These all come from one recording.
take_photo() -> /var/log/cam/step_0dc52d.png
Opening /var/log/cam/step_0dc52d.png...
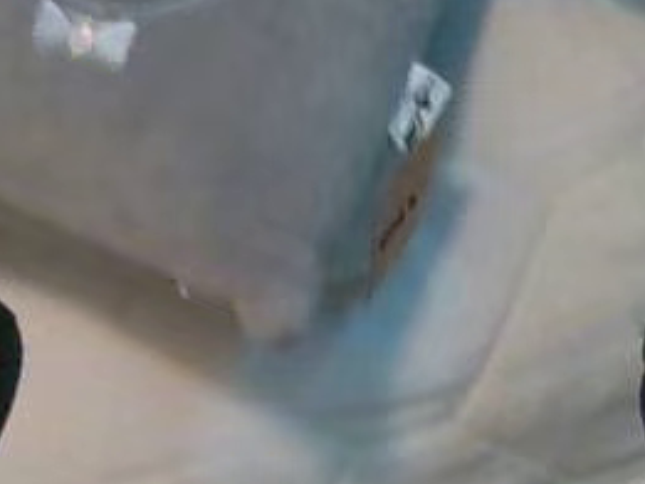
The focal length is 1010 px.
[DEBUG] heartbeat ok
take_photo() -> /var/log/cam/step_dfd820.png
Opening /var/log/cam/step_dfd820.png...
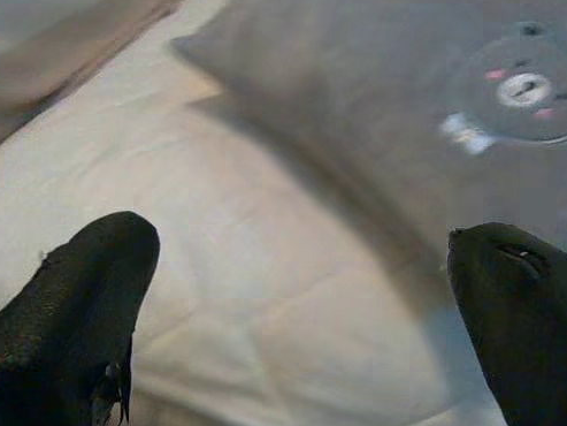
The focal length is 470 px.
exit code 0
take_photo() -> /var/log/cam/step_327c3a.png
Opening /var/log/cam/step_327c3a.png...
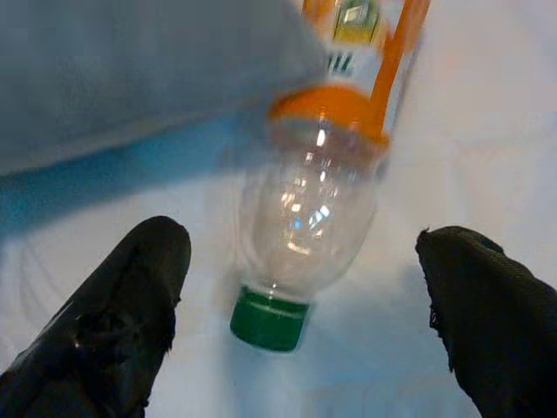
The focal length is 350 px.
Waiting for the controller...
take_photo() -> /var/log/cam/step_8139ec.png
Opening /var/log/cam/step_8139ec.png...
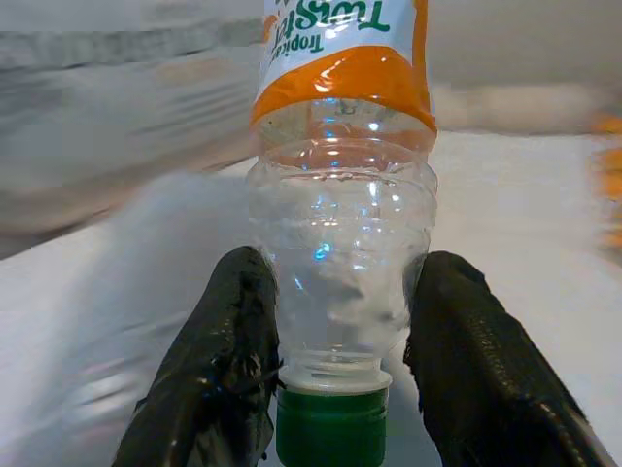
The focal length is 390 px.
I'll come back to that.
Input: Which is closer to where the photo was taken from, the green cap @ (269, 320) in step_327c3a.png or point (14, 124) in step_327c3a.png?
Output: point (14, 124) in step_327c3a.png
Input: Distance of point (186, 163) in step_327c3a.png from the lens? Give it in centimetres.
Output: 20.3
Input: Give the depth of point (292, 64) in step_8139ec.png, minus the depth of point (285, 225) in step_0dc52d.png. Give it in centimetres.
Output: -17.1
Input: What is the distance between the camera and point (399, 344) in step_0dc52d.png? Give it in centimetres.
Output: 35.7
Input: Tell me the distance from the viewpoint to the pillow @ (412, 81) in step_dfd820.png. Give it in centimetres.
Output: 28.3
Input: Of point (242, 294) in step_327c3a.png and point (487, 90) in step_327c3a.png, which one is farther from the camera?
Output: point (487, 90) in step_327c3a.png
